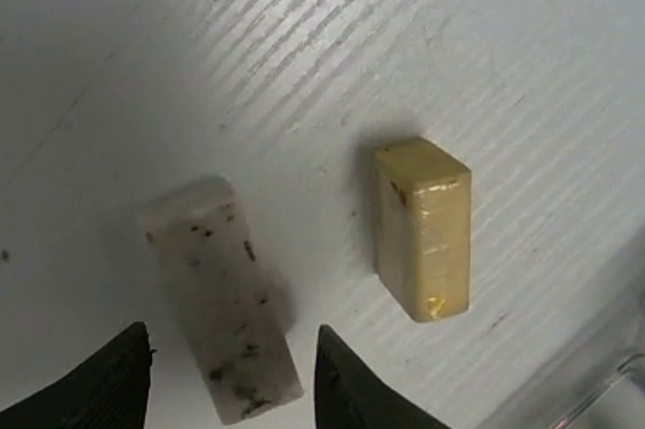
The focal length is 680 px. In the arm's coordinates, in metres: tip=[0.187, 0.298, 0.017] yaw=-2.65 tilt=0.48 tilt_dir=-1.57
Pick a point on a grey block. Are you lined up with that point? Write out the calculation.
Grey block: pixel (223, 296)
Spot straight below the gripper: (229, 338)
Gap right in the image ≈ -0.002 m
Gap up in the image ≈ 0.013 m
Image right, in the arm's axes = (cos(yaw), sin(yaw)) = (cos(-2.65), sin(-2.65)) = (-0.882, -0.472)
Image up, in the arm's axes = (-sin(yaw), cos(yaw)) = (0.472, -0.882)
Move = gap right × image right + gap up × image up = -0.002 × (-0.882, -0.472) + 0.013 × (0.472, -0.882) = (0.008, -0.011) m
Target = tip + move = (0.187, 0.298) + (0.008, -0.011) = (0.195, 0.287) m
Length of the move = √(0.008² + (-0.011)²) = 0.014 m
Lined up (within 0.02 m)? 0.014 < 0.02, so yes
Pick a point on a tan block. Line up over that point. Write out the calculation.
Tan block: pixel (424, 229)
Spot straight below the gripper: (229, 338)
Gap right in the image ≈ 0.035 m
Gap up in the image ≈ 0.029 m
Image right, in the arm's axes = (cos(yaw), sin(yaw)) = (cos(-2.65), sin(-2.65)) = (-0.882, -0.472)
Image up, in the arm's axes = (-sin(yaw), cos(yaw)) = (0.472, -0.882)
Move = gap right × image right + gap up × image up = 0.035 × (-0.882, -0.472) + 0.029 × (0.472, -0.882) = (-0.017, -0.042) m
Target = tip + move = (0.187, 0.298) + (-0.017, -0.042) = (0.170, 0.256) m
Length of the move = √((-0.017)² + (-0.042)²) = 0.045 m
Lined up before the move (within 0.02 m)? 0.045 ≥ 0.02, so no
